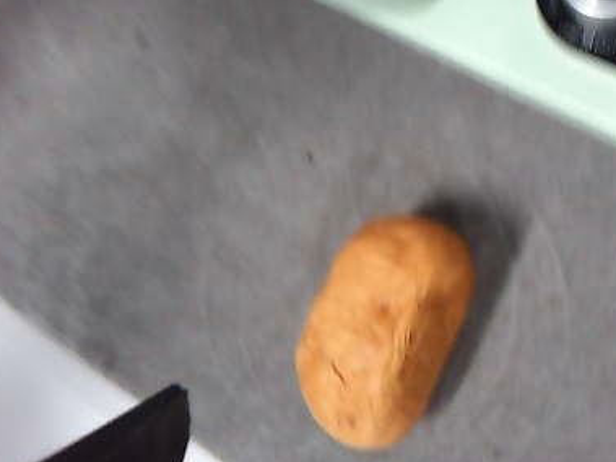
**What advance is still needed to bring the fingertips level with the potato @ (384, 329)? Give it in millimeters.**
124mm

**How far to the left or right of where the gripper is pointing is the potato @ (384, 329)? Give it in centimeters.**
left: 1.3cm

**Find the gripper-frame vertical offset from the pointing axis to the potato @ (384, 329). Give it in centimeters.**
down: 5.3cm

